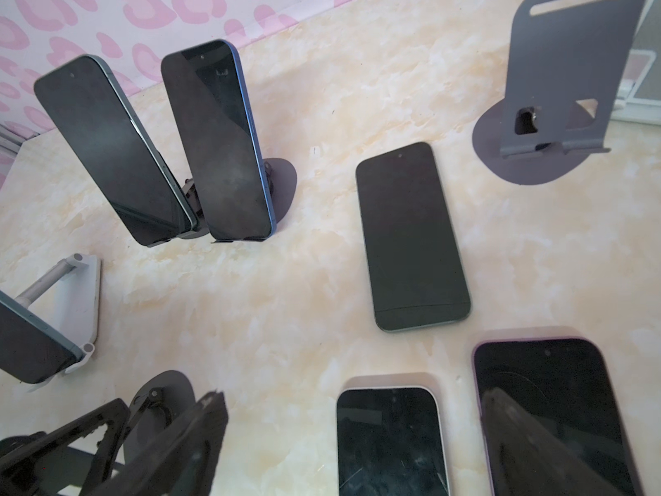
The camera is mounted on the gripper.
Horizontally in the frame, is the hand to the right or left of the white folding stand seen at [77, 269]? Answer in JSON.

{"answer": "right"}

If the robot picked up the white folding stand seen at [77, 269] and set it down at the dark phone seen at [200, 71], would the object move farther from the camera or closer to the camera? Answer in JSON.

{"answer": "closer"}

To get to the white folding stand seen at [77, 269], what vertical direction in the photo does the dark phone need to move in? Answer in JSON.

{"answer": "down"}

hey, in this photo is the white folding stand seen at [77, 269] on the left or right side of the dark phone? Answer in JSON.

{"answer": "left"}

